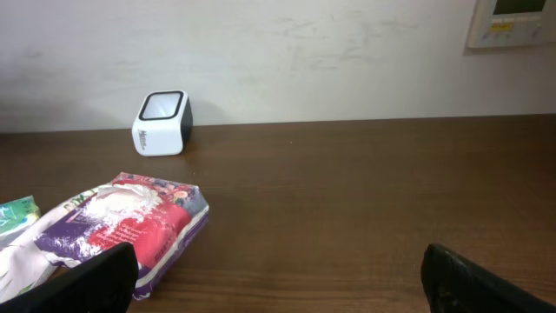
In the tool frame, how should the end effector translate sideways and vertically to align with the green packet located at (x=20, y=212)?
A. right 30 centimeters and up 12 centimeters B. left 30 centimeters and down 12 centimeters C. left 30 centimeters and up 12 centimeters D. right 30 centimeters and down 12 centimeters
B. left 30 centimeters and down 12 centimeters
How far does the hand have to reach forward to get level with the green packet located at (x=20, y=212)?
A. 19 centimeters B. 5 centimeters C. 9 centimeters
A. 19 centimeters
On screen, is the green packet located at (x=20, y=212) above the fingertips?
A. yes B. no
A. yes
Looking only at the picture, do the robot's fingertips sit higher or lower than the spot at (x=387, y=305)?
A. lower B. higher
B. higher
